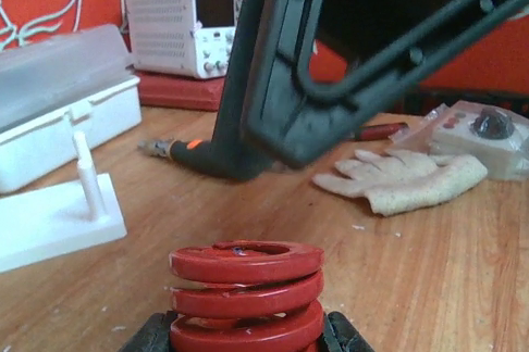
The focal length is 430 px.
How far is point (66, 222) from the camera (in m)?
0.40
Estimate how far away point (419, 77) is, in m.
0.08
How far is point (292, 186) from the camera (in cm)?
45.0
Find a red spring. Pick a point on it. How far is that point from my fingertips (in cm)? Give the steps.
Where the fingertips would meet: at (247, 332), depth ≈ 9.5 cm
Red spring: at (245, 332), depth ≈ 6.6 cm
Forward = object depth - fingertip depth = 6.6 - 9.5 = -2.9 cm
Right of the fingertips ≈ -0.1 cm
Down from the fingertips ≈ -1.0 cm
Distance = √(forward² + right² + down²) = √((-2.9)² + (-0.1)² + (-1.0)²) = 3.1 cm
